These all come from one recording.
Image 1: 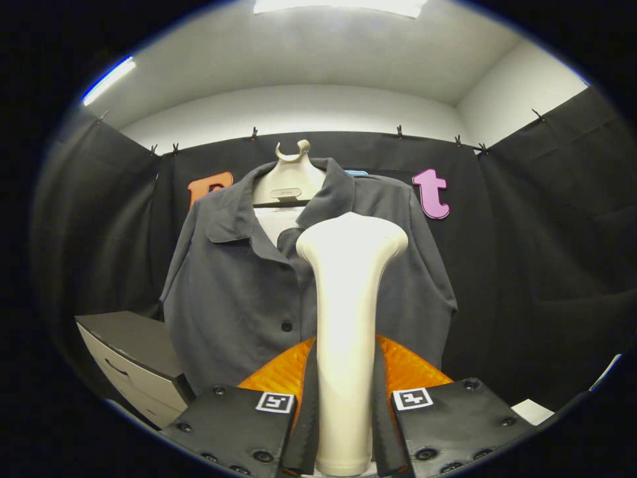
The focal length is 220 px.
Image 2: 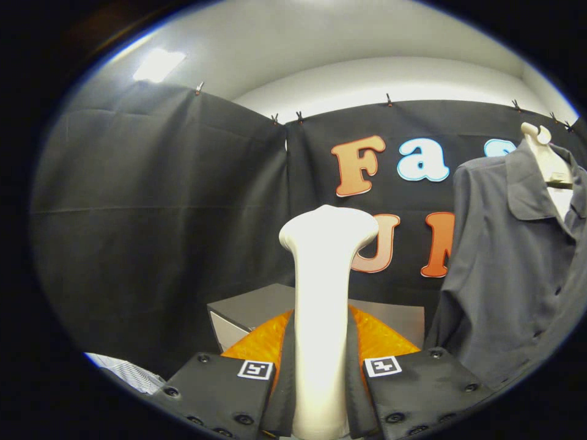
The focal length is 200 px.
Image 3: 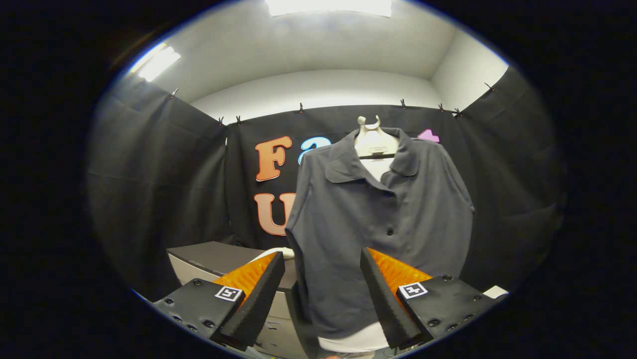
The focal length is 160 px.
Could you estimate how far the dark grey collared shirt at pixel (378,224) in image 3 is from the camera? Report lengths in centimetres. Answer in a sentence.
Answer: It's roughly 32.7 cm from the lens.
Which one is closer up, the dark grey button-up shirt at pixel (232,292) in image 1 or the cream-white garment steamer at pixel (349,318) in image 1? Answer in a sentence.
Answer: That would be the cream-white garment steamer.
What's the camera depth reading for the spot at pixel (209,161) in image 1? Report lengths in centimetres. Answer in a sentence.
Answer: It's about 108.9 cm away.
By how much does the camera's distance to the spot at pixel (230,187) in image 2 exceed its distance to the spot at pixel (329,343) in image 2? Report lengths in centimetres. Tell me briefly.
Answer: 77.1 cm behind.
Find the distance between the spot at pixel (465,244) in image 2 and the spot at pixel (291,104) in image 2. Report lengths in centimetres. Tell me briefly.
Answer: About 178.7 cm.
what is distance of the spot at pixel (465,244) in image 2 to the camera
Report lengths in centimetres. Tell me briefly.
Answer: About 20.8 cm.
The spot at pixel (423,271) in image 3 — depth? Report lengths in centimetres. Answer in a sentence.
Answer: It's about 27.0 cm away.
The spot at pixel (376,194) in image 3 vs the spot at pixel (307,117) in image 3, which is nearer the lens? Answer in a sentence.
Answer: The spot at pixel (376,194) in image 3 is nearer.
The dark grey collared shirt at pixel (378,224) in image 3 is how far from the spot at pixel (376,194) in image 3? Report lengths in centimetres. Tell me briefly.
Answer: ~7.5 cm
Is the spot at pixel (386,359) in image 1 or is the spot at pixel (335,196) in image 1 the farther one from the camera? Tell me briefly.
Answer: Probably the spot at pixel (335,196) in image 1.
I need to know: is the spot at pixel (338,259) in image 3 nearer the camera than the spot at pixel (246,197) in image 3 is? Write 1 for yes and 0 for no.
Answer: 1
